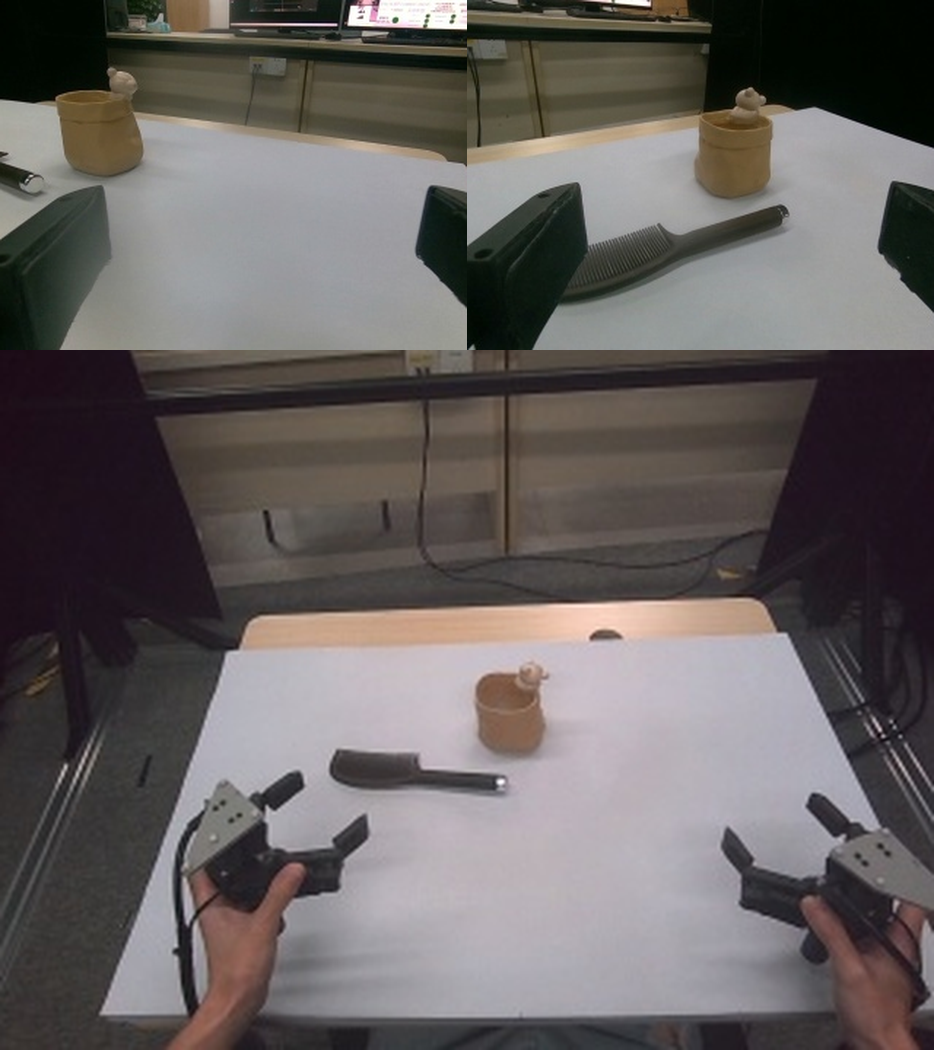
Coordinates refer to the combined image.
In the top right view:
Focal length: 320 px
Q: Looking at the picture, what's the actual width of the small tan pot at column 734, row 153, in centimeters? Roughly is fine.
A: Best guess: 8 centimeters.
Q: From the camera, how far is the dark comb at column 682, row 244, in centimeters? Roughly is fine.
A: Roughly 25 centimeters.
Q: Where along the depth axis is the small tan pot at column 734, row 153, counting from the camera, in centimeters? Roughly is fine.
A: 31 centimeters, roughly.
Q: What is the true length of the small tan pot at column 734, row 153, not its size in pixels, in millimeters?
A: Roughly 114 millimeters.
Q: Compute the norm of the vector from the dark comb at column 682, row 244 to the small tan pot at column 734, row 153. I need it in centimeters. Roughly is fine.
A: About 11 centimeters apart.
